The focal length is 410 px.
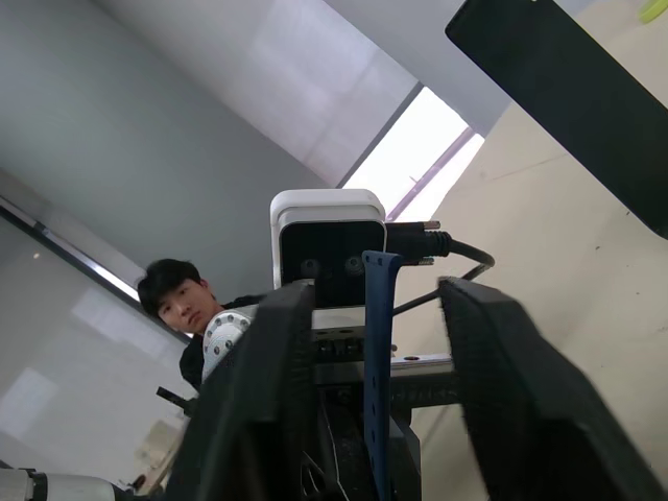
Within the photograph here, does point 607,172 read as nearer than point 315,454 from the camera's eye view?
No

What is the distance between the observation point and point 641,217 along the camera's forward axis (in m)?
0.21

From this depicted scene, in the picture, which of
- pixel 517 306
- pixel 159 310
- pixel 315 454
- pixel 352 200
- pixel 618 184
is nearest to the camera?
pixel 517 306

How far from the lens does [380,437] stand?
10.4 centimetres

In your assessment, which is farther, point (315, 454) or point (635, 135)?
point (635, 135)

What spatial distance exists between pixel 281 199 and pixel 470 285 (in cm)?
9.6

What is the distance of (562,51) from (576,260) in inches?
6.17

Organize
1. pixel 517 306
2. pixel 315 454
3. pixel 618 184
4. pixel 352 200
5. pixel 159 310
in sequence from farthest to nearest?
pixel 159 310
pixel 618 184
pixel 352 200
pixel 315 454
pixel 517 306

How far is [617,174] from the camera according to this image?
0.678ft

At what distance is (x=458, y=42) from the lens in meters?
0.19

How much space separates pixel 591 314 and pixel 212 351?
0.779ft

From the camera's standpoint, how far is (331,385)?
146mm

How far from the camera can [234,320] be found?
26.5 cm

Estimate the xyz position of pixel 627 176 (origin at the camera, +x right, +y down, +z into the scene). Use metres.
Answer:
(0.151, -0.038, 0.207)

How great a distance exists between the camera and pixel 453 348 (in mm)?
89

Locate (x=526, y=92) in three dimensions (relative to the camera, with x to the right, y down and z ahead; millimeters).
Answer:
(93, -76, 195)

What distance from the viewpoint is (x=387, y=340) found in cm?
9.7

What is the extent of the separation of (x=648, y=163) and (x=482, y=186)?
14.52 inches

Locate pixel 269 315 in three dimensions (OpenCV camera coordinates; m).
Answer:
(-0.011, 0.012, 0.074)

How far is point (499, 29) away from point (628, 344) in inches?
6.73

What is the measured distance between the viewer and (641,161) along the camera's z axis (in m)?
0.21

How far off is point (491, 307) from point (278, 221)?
104 millimetres
